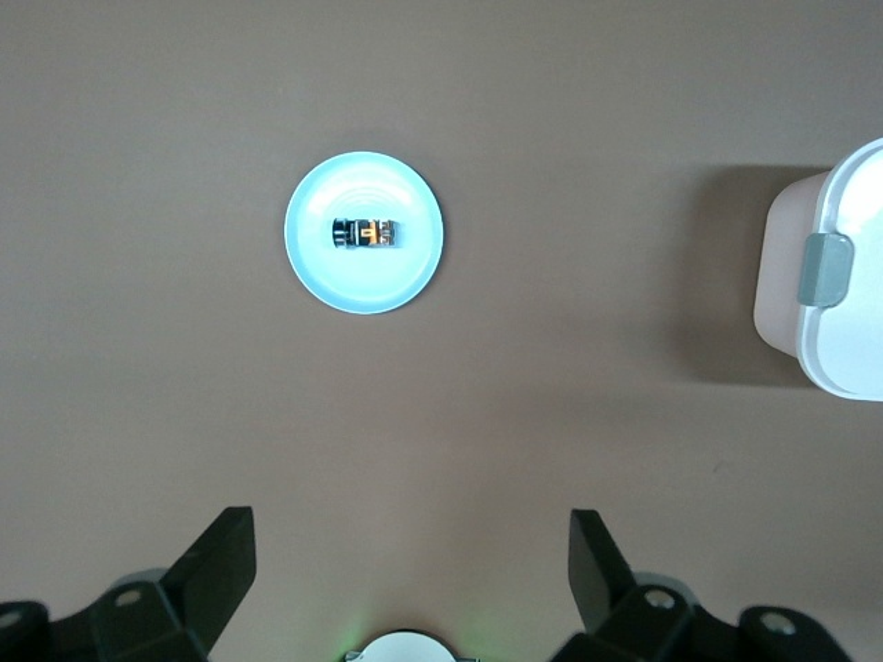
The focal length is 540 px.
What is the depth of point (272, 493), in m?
0.703
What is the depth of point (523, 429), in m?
0.674
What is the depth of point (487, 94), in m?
0.605
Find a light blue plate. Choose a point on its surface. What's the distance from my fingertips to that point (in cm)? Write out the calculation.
Where the fingertips would meet: at (412, 538), depth ≈ 16.4 cm
Light blue plate: at (356, 185), depth ≈ 62.1 cm
Forward = object depth - fingertip depth = 62.1 - 16.4 = 45.7 cm
Right of the fingertips ≈ -9.3 cm
Down from the fingertips ≈ -23.8 cm
Straight-line distance = √(forward² + right² + down²) = √(45.7² + (-9.3)² + (-23.8)²) = 52.4 cm
